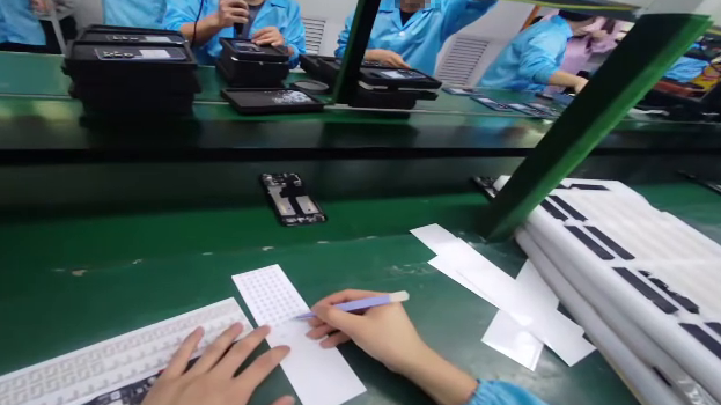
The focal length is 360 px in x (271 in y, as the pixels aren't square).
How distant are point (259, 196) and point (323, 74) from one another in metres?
0.719

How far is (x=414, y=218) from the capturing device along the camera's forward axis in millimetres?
624

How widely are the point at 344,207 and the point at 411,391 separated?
355 millimetres

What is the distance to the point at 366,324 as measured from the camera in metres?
0.351

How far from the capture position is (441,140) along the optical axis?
4.623 ft

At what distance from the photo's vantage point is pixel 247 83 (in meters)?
0.958

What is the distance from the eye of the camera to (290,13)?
1222 millimetres

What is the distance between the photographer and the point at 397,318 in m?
0.369

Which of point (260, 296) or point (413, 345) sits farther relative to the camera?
point (260, 296)

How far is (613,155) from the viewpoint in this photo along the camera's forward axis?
2.076 m

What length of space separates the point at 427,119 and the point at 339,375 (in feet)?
3.546

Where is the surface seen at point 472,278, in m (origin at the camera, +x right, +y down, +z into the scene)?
(0.150, 0.137, 0.532)

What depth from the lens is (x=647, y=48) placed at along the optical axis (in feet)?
1.246

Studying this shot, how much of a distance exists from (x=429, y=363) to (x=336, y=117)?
0.888 m

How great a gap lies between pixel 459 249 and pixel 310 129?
704 mm

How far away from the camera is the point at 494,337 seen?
17.80 inches

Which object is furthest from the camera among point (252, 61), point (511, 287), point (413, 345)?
point (252, 61)

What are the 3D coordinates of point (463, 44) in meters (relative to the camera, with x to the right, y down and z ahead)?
(0.765, -1.604, 2.833)

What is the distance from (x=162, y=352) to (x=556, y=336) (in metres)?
0.445

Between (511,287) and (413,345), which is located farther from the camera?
(511,287)

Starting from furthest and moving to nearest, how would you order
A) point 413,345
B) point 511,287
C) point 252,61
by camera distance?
point 252,61, point 511,287, point 413,345

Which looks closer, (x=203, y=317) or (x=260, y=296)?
(x=203, y=317)

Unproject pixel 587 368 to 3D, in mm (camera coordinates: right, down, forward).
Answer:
(249, 244, 450)
